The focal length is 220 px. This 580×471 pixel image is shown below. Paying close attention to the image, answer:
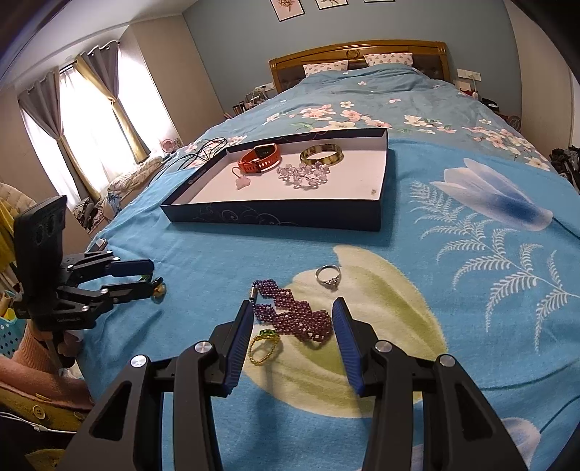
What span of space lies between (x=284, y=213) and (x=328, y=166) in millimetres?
119

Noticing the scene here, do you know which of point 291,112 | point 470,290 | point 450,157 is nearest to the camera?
point 470,290

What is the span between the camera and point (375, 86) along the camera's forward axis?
3.699 feet

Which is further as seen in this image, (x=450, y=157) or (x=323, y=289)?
(x=450, y=157)

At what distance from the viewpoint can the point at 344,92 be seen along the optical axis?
965 millimetres

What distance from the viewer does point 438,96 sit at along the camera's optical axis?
0.78m

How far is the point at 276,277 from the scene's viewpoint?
0.17 meters

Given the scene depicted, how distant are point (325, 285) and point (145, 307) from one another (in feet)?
0.61

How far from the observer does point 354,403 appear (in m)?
0.10

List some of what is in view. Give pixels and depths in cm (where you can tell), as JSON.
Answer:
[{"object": "orange watch", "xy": [261, 157]}, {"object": "pale pendant", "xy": [241, 180], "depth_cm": 31.1}, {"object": "dark blue tray", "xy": [275, 219], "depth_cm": 21.2}, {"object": "gold bangle", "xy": [321, 154]}, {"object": "purple beaded bracelet", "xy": [293, 315]}, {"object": "silver ring", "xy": [328, 275]}]

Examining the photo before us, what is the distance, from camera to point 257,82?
2.04m

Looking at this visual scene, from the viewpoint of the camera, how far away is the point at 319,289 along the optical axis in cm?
15.5

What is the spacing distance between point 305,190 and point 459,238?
0.562 feet

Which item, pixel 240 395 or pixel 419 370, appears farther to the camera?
pixel 240 395

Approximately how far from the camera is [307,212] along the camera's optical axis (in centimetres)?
18.9

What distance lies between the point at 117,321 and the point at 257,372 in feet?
0.63

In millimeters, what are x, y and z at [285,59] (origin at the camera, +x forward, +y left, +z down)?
(1675, 59, -1994)

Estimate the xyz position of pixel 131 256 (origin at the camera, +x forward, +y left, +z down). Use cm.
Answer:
(27.6, 24.2, 0.8)
